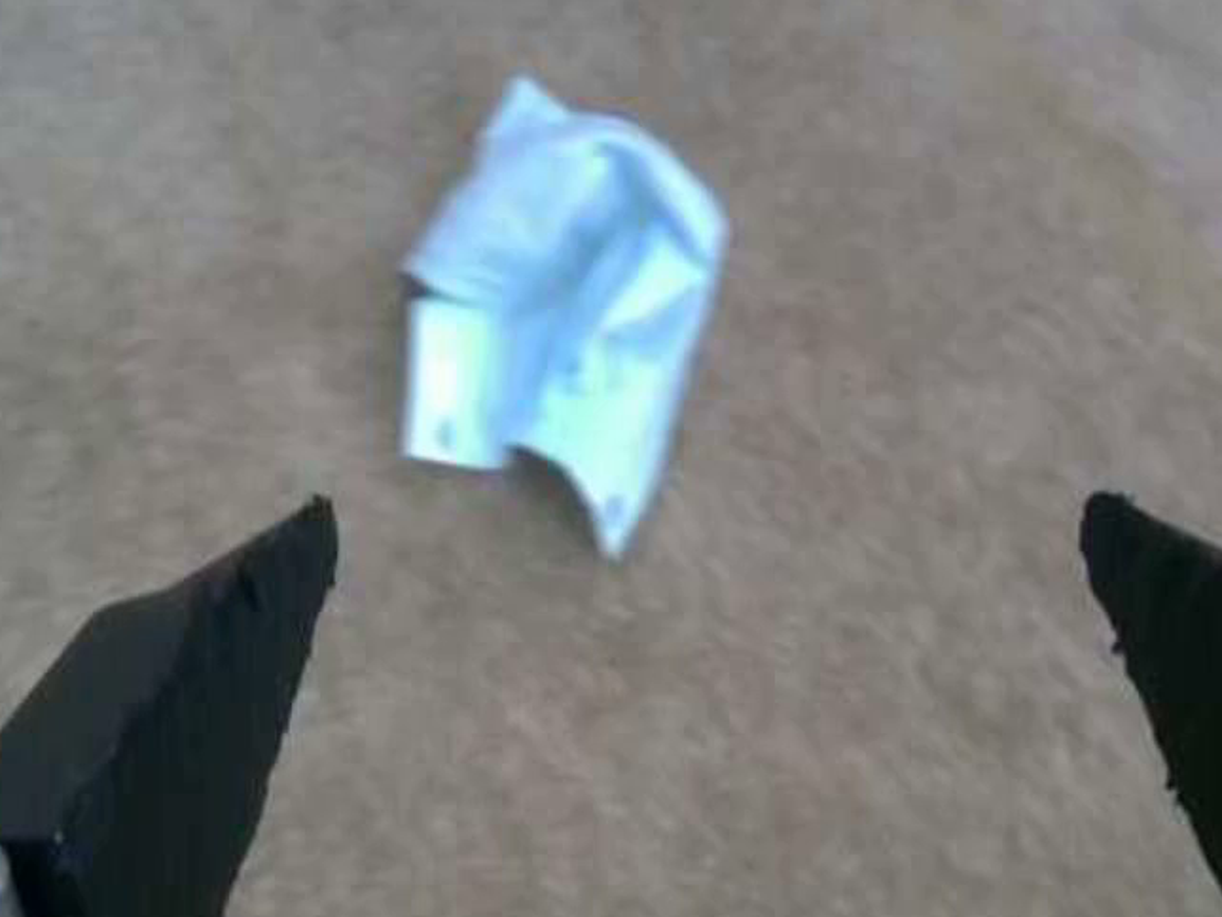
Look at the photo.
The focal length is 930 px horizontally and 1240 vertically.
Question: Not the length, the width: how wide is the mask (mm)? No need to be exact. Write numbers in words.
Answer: Eighty-six millimetres.

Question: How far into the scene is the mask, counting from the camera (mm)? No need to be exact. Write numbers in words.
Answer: Two hundred seventy-two millimetres.

